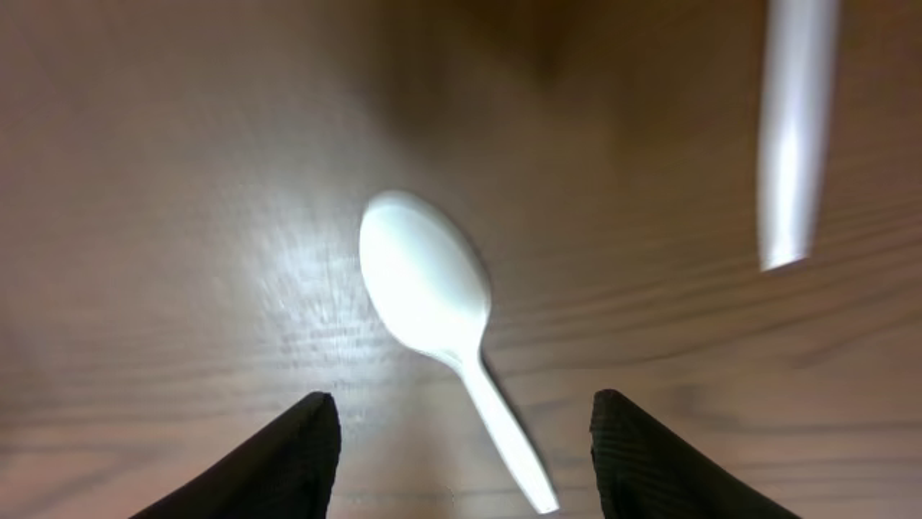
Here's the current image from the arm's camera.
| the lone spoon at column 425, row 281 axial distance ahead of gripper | 2.8 inches |
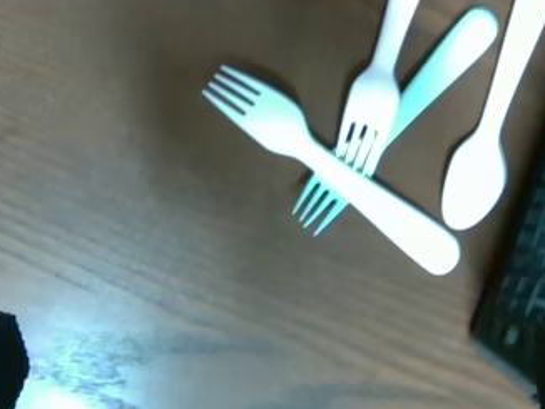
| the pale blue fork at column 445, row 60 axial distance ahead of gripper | 8.6 inches |
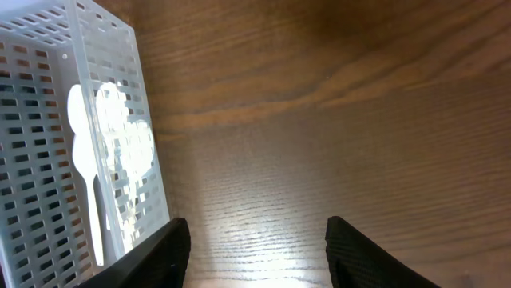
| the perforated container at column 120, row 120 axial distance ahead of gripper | 6.0 inches |
